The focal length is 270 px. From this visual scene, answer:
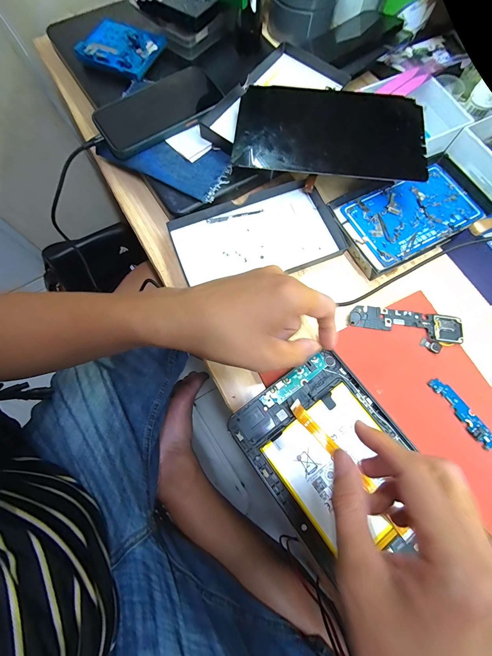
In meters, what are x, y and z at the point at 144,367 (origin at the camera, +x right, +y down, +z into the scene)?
(-0.159, 0.061, 0.420)

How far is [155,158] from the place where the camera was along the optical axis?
0.308 metres

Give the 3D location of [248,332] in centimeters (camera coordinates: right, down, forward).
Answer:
(0.2, 0.3, 17.6)

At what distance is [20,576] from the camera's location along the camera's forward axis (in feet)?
0.777

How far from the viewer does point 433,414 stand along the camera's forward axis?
0.250 meters

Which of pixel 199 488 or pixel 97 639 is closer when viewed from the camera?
pixel 97 639

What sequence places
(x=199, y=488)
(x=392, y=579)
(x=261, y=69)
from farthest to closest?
1. (x=199, y=488)
2. (x=261, y=69)
3. (x=392, y=579)

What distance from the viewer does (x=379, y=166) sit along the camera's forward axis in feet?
0.912

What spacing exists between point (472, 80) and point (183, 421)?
0.657 metres

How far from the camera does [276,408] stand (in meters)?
0.248

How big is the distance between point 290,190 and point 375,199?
101 millimetres

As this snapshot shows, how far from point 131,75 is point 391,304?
1.359 ft

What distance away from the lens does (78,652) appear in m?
0.247

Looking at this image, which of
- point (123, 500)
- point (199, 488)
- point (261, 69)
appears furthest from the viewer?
point (199, 488)

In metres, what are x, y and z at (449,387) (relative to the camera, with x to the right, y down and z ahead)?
(0.194, 0.057, 0.257)

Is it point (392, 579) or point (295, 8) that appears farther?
point (295, 8)

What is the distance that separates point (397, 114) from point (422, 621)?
16.53 inches

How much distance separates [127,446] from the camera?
15.68 inches

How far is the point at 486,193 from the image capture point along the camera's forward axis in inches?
12.44

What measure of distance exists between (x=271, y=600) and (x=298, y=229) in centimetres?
46.9

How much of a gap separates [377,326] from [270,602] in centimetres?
38.0

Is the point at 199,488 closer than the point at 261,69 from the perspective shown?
No

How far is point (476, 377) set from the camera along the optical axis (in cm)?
26.0
